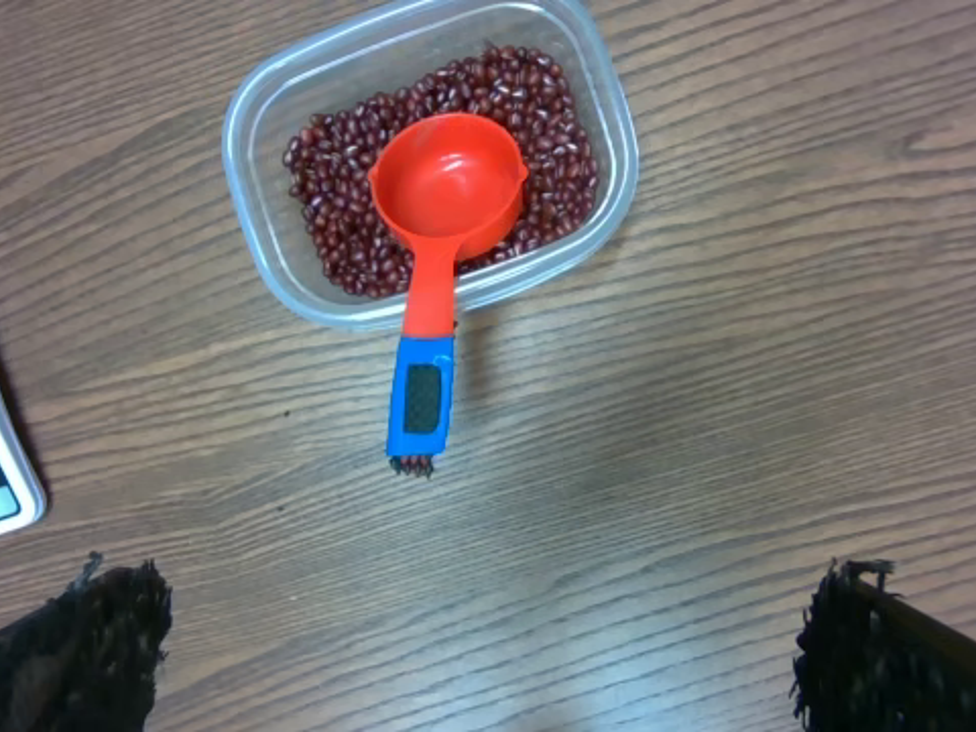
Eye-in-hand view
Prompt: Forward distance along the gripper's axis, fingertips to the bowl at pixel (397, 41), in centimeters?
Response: 22.4 centimeters

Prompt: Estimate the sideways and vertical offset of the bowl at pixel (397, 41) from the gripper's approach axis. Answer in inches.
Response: 1.6 inches to the left and 3.1 inches up

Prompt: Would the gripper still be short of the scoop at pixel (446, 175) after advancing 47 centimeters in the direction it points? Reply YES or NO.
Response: NO

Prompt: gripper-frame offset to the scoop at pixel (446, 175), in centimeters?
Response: 2.2 centimeters to the left, 2.5 centimeters up and 23.2 centimeters forward

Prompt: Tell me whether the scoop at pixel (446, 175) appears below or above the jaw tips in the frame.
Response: above

